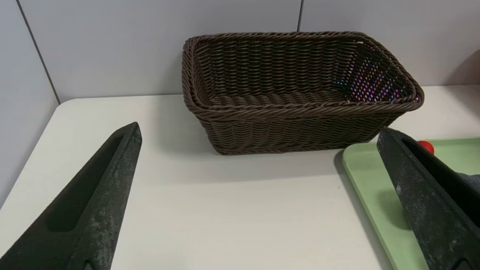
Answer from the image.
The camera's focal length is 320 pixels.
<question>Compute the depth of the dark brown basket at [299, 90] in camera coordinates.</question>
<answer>About 54.8 cm from the camera.</answer>
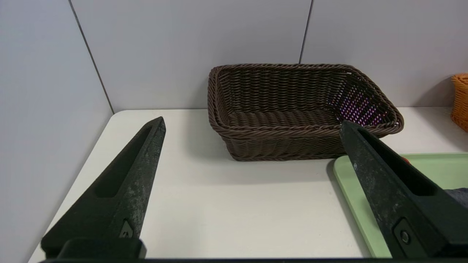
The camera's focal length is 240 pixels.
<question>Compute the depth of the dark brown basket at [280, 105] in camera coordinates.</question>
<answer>About 50.7 cm from the camera.</answer>
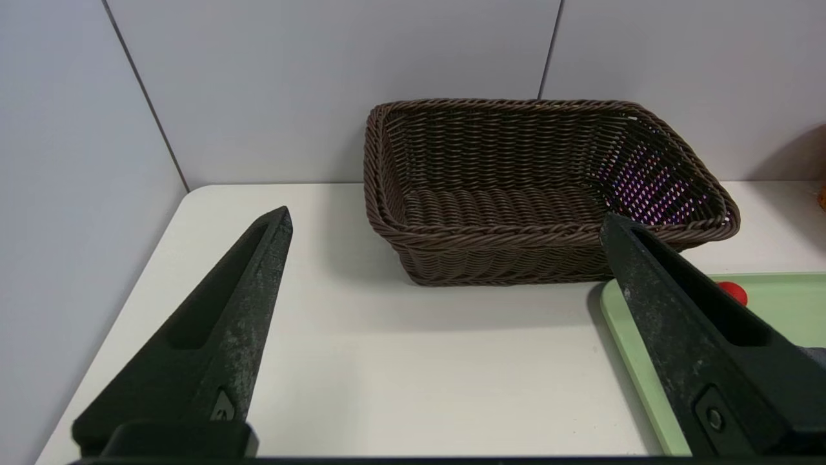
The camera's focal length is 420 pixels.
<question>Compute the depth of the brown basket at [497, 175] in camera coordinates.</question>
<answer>About 47.5 cm from the camera.</answer>
